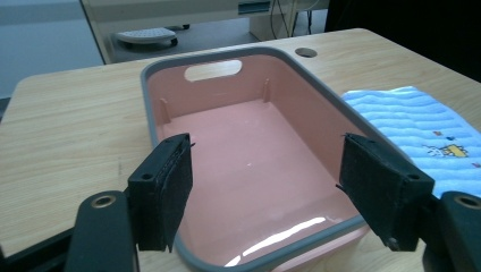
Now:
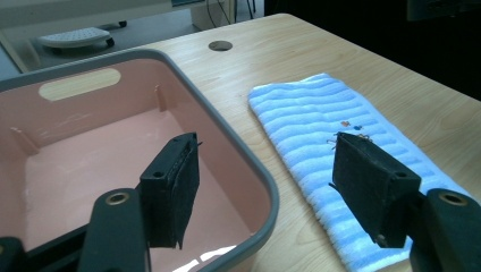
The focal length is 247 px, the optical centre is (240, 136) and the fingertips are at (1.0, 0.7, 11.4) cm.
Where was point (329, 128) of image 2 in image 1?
[422, 135]
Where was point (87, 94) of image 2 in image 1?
[215, 79]
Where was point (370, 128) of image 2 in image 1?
[463, 140]
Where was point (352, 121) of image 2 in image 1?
[444, 132]
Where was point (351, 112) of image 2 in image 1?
[442, 124]
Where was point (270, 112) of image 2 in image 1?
[365, 114]
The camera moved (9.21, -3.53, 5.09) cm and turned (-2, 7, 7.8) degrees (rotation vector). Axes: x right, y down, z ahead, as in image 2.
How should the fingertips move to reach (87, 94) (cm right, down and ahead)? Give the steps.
Same point in image 1: (215, 79)
Lens distortion: small
Corrected for the turn = (215, 79) rotated by (2, -7, -7.8) degrees = (175, 75)
Parallax in x = 175 − 87 = 88 px
Pixels from centre = 175 − 240 = -65 px
Depth = (focal length × move right − pixels from centre × move ahead) / parallax = (247 × 9.21 − (-65) × 5.09) / 88 = (2274.87 − (-330.85)) / 88 = 2605.72 / 88 = 29.6 cm
Right of the camera = (x − centre x) × depth / focal length = (87 − 240) × 29.6 / 247 = -18.3 cm
Down from the camera = (y − centre y) × depth / focal length = (94 − 136) × 29.6 / 247 = -5.0 cm
From the fingertips = (right, down, depth) − fingertips = (-18.3, -5.0, 29.6) − (1.0, 0.7, 11.4) = (-19.3, -5.7, 18.2) cm
Between the fingers? no
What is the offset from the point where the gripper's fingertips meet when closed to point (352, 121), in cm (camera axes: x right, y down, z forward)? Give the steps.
Same point in image 1: (444, 132)
Lens distortion: small
Corrected for the turn = (444, 132) rotated by (2, -7, -7.8) degrees = (396, 101)
Parallax in x = 396 − 352 = 44 px
Pixels from centre = 396 − 240 = 156 px
Depth = (focal length × move right − pixels from centre × move ahead) / parallax = (247 × 9.21 − 156 × 5.09) / 44 = (2274.87 − 794.04) / 44 = 1480.83 / 44 = 33.7 cm
Right of the camera = (x − centre x) × depth / focal length = (352 − 240) × 33.7 / 247 = 15.3 cm
Down from the camera = (y − centre y) × depth / focal length = (121 − 136) × 33.7 / 247 = -2.0 cm
From the fingertips = (right, down, depth) − fingertips = (15.3, -2.0, 33.7) − (1.0, 0.7, 11.4) = (14.3, -2.7, 22.3) cm
Between the fingers? no
